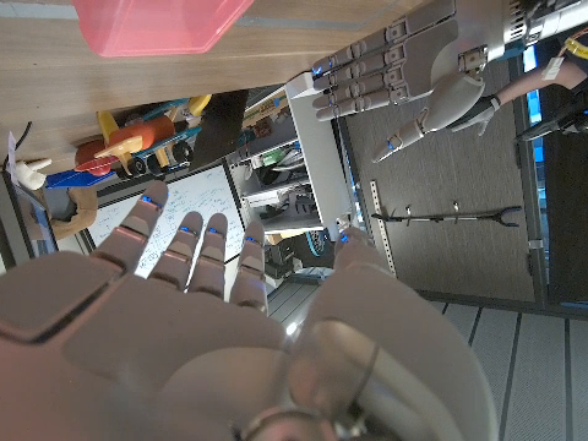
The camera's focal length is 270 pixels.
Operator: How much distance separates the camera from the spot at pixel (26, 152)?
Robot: I'd say 577mm.
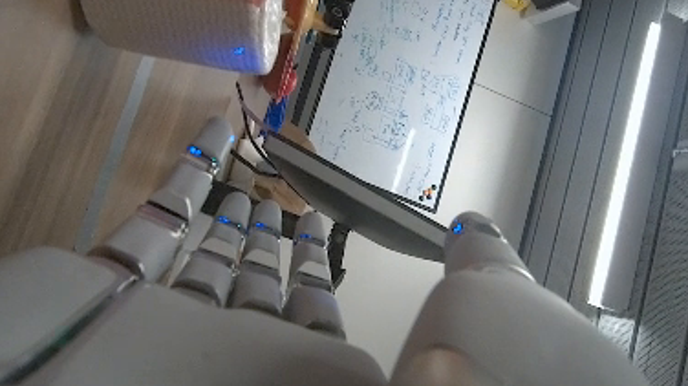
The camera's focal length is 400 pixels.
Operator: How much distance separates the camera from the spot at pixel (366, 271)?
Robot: I'd say 2334mm.
